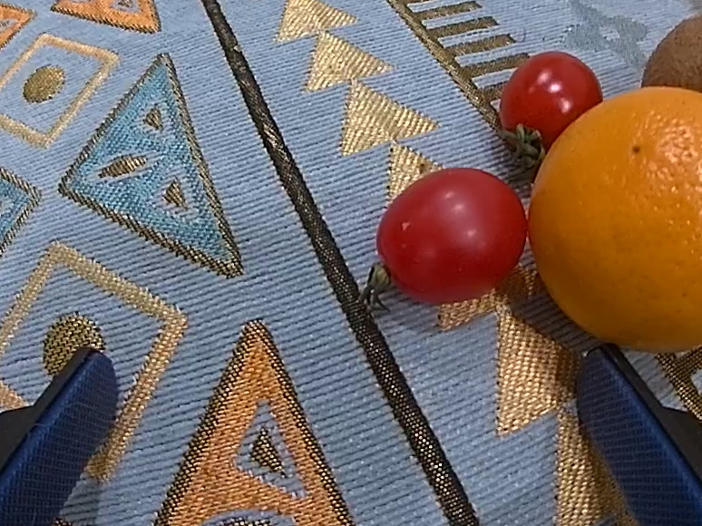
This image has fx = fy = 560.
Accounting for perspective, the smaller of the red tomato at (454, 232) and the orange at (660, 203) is the red tomato.
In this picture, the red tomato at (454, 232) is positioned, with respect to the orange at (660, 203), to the left.
